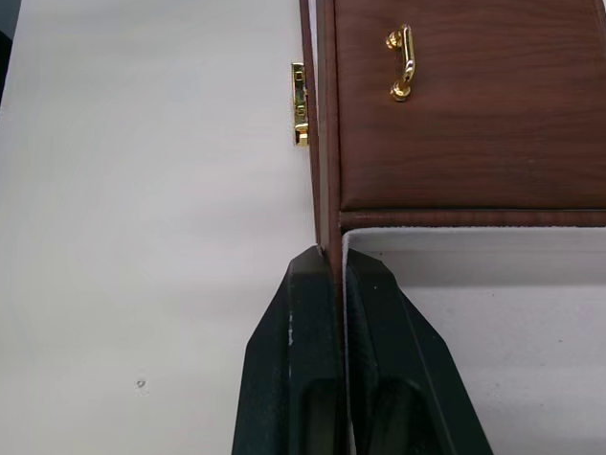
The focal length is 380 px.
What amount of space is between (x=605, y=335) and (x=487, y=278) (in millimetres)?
38

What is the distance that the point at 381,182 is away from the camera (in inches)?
3.32

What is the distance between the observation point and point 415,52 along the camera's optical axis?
0.096 metres

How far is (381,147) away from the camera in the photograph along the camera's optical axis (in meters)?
0.087

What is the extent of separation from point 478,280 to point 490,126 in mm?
42

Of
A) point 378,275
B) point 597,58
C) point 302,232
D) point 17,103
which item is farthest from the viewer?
point 17,103

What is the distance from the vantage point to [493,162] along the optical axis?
0.284 ft

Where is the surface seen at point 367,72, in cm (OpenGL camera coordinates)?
(1.6, 3.9, -9.3)

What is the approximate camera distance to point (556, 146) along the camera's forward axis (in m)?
0.089

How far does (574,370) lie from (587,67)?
8.2cm

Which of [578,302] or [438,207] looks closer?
[438,207]

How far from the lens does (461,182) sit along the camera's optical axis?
85 millimetres

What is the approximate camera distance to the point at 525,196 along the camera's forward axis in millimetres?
84

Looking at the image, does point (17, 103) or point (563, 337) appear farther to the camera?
point (17, 103)

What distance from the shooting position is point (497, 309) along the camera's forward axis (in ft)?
0.346

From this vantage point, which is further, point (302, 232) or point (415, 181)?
point (302, 232)

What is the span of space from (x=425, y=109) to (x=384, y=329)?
55 millimetres

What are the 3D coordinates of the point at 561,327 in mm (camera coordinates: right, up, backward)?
(73, -28, -105)

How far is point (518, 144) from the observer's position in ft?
0.291

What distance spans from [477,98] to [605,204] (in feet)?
0.125

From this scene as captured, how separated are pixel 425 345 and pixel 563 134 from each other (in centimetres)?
6.6

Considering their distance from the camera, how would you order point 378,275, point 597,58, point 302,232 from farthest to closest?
point 302,232 > point 597,58 > point 378,275

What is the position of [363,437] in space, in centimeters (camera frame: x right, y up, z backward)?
(1.0, -3.6, -6.5)
